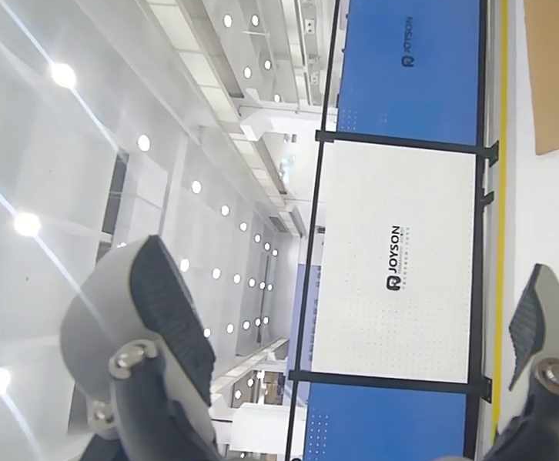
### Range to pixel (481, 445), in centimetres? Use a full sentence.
The z-distance from the camera to pixel (481, 445) is 188.4 centimetres.

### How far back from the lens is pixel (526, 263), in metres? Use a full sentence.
From where the picture was taken, pixel (526, 263) is about 1.683 metres away.

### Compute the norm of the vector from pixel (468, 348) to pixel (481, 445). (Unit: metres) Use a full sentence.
The straight-line distance between pixel (468, 348) and pixel (481, 445) is 0.565 metres.

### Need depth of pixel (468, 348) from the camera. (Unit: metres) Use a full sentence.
Pixel (468, 348) lies at roughly 2.019 metres from the camera.

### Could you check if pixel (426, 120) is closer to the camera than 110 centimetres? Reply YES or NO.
NO.

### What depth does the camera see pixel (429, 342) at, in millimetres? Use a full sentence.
The z-distance from the camera to pixel (429, 342) is 2055 millimetres.

